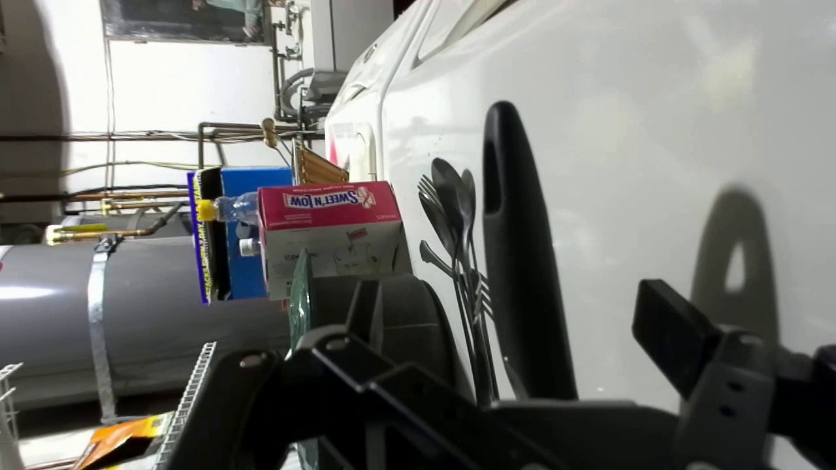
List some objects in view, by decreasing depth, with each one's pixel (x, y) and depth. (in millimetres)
- gray water heater: [157, 324]; 1319 mm
- blue box: [224, 274]; 1047 mm
- white wire rack: [11, 440]; 919 mm
- clear plastic bottle: [243, 207]; 810 mm
- orange package: [109, 447]; 735 mm
- pink Sweet'N Low box: [354, 229]; 526 mm
- metal spoon: [434, 213]; 380 mm
- metal spoon: [467, 197]; 348 mm
- black knife handle: [529, 316]; 160 mm

